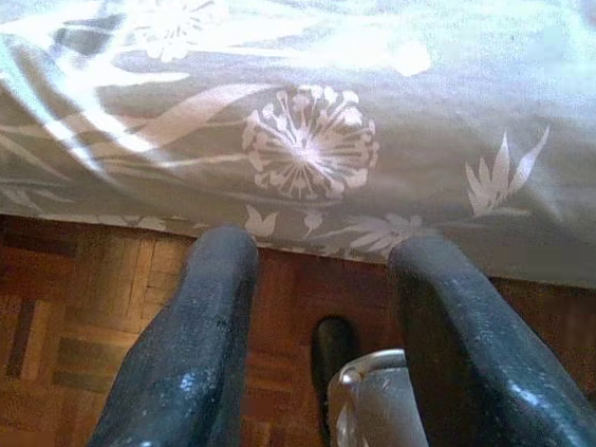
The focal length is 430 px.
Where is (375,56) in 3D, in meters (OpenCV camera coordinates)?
(0.045, -0.098, 0.250)

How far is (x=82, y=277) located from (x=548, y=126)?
0.662 metres

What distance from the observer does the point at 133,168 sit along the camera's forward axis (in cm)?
27.6

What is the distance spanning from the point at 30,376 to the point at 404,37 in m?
0.727

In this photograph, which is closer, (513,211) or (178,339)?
(178,339)

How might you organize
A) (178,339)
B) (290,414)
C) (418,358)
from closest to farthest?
(178,339), (418,358), (290,414)

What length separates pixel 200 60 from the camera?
0.253 m

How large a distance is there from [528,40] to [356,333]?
1.630ft

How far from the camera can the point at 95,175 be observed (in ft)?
0.915

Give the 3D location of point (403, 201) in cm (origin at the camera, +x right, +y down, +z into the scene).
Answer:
(6.7, -1.4, 27.5)

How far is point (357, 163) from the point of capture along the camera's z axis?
26.3 cm

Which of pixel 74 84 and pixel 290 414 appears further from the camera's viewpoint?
pixel 290 414

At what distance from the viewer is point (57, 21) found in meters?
0.256

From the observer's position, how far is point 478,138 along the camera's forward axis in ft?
0.823

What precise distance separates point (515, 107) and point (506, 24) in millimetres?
49

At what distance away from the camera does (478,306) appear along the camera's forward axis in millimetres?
68

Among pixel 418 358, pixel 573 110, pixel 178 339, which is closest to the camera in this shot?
pixel 178 339

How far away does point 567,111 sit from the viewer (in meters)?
0.246

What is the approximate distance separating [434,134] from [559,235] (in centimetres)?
11.9

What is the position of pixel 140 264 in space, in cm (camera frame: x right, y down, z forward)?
(-25.2, 6.6, 66.4)

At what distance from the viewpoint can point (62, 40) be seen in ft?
0.841

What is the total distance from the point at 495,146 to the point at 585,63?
0.069m

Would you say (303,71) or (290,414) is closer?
(303,71)
